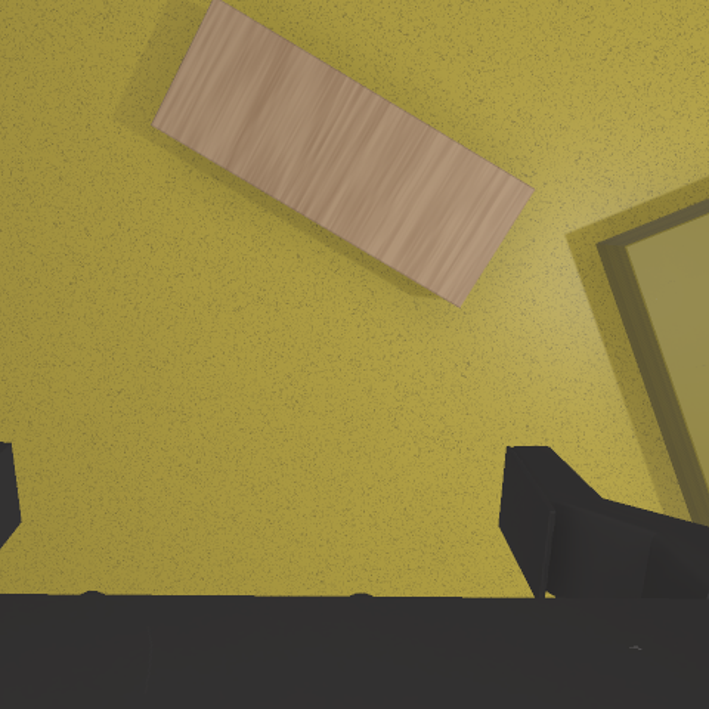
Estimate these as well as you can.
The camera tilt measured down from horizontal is 79 deg.
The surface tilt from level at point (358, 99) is 0 deg.
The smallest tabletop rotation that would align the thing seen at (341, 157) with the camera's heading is 63 deg.
